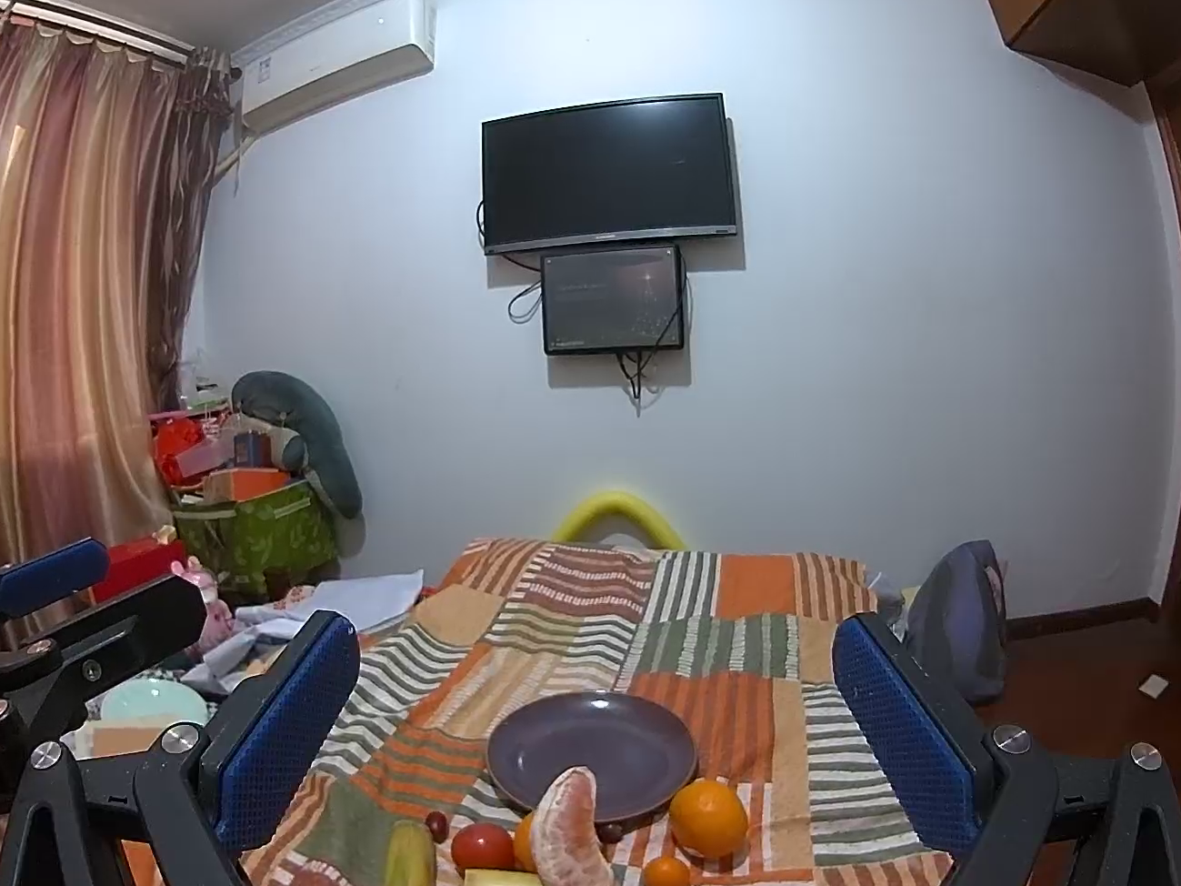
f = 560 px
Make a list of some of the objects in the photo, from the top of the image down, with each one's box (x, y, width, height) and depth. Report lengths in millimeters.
- black wall-mounted television: [482, 94, 254, 160]; 1401 mm
- gray plush toy: [232, 370, 131, 149]; 1648 mm
- green storage bag: [173, 480, 163, 115]; 1595 mm
- gray backpack: [906, 540, 100, 163]; 1246 mm
- dark round plate: [486, 691, 210, 132]; 477 mm
- orange fruit: [668, 779, 81, 81]; 349 mm
- red tomato: [451, 823, 64, 48]; 333 mm

